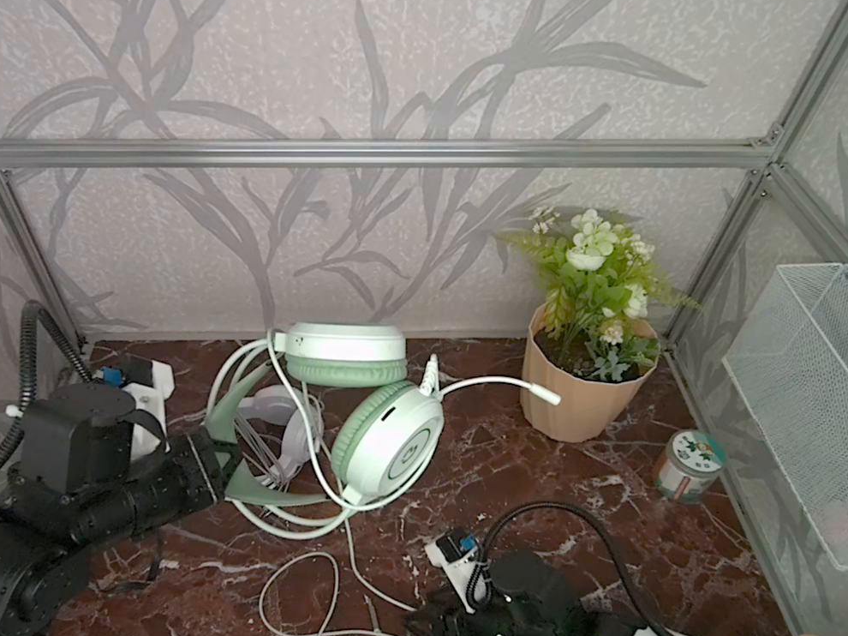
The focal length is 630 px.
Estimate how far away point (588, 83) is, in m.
0.91
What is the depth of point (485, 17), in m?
0.84
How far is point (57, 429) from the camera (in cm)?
39.9
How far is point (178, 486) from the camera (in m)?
0.52
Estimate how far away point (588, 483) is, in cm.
103.1
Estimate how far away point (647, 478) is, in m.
1.04
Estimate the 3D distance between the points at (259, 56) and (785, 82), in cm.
75.0
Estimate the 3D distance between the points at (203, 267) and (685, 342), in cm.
95.1
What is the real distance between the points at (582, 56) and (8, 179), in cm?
87.2
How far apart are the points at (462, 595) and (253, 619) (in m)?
0.32
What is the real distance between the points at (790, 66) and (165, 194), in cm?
94.4
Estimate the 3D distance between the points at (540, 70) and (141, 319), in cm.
82.8
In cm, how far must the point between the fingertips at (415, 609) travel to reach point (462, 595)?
11.0
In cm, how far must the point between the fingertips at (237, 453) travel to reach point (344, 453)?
17.1
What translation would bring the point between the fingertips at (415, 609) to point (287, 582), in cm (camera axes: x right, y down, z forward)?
-17.5, -0.5, 9.9
